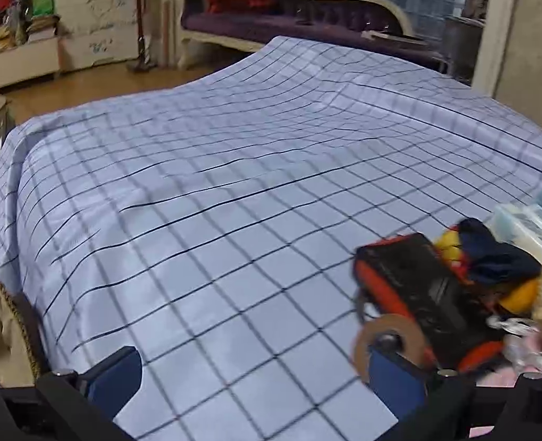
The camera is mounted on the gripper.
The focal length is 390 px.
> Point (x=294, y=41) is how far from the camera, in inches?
35.5 inches.
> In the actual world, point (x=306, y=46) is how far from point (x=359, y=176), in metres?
0.585 metres.
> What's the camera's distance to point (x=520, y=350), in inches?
6.8 inches.
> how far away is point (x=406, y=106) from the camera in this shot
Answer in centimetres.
61.7 centimetres.
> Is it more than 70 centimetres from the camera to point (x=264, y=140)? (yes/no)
No.
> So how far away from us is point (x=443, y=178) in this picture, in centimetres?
42.4 centimetres.
